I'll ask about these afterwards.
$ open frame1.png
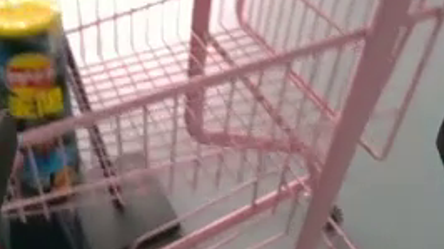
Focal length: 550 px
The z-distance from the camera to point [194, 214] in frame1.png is 128 cm.
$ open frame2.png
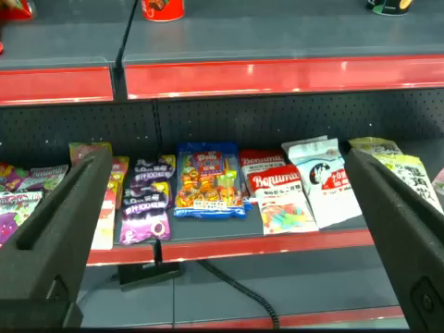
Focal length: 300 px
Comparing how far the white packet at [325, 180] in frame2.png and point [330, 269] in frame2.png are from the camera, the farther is point [330, 269] in frame2.png.
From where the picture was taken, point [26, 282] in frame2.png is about 7 cm away.
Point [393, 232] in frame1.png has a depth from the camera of 125 cm.
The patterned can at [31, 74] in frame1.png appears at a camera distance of 46 cm.
